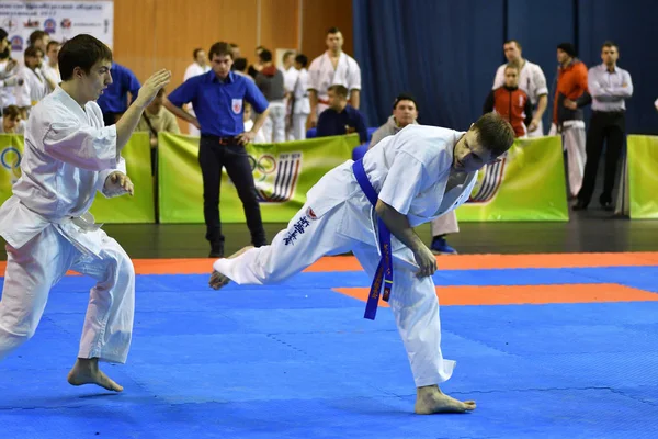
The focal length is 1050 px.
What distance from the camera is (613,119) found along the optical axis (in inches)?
541

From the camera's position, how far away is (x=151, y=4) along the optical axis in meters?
18.9

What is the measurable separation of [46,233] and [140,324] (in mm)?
2181

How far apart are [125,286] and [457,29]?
15.8 metres

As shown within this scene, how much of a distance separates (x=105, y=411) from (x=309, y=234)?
111 centimetres

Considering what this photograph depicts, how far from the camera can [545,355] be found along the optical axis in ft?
18.0

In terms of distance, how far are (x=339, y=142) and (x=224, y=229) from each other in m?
1.73

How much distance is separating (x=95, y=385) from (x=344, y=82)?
947 centimetres

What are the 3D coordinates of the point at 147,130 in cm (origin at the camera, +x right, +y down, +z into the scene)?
(-221, -109, 1279)

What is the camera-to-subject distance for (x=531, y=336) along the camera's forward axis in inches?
236

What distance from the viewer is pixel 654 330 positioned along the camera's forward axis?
6.20 metres

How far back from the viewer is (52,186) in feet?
13.5

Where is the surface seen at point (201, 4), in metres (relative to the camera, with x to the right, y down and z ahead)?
(-2.34, -3.92, 19.22)

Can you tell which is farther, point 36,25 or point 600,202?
point 36,25

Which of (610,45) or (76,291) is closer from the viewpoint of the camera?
(76,291)

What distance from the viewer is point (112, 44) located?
1870 centimetres

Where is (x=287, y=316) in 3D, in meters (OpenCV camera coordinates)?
(-0.26, 0.61, 6.57)

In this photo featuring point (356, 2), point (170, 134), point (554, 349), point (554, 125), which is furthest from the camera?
point (356, 2)

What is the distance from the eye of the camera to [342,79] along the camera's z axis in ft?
45.2

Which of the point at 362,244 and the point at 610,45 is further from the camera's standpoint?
the point at 610,45

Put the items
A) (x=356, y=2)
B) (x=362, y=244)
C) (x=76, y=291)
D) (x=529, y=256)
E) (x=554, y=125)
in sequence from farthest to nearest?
(x=356, y=2) > (x=554, y=125) > (x=529, y=256) > (x=76, y=291) > (x=362, y=244)

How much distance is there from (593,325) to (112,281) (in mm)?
3179

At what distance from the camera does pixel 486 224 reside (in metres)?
11.9
